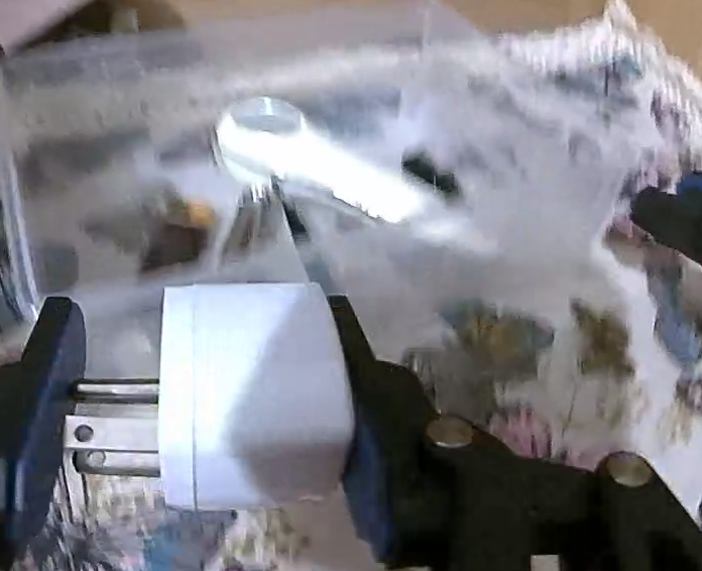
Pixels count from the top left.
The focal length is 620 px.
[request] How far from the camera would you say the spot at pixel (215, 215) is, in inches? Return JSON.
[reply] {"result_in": 11.3}
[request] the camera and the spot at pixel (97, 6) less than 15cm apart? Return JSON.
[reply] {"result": false}
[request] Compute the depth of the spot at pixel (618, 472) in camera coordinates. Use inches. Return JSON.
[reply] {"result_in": 3.1}
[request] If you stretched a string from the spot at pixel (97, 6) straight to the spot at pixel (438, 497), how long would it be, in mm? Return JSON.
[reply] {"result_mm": 345}
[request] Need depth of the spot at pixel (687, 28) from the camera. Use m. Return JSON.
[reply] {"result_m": 0.420}
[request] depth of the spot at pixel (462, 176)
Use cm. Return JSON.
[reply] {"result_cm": 35.3}
